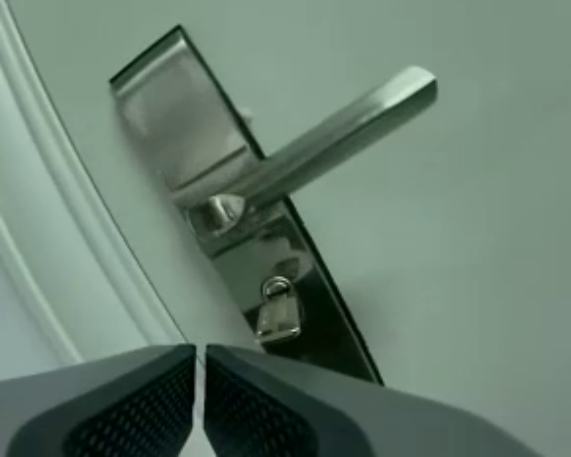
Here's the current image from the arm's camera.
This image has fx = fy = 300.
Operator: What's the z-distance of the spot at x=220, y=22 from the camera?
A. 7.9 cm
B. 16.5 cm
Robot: B. 16.5 cm
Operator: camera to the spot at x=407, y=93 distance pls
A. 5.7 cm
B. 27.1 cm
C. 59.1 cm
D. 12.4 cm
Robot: D. 12.4 cm
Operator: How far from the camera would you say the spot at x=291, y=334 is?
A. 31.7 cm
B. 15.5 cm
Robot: B. 15.5 cm
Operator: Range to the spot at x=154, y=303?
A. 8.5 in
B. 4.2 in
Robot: A. 8.5 in
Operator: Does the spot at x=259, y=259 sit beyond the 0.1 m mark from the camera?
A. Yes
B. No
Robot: A. Yes
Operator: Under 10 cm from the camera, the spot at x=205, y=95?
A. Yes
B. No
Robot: B. No
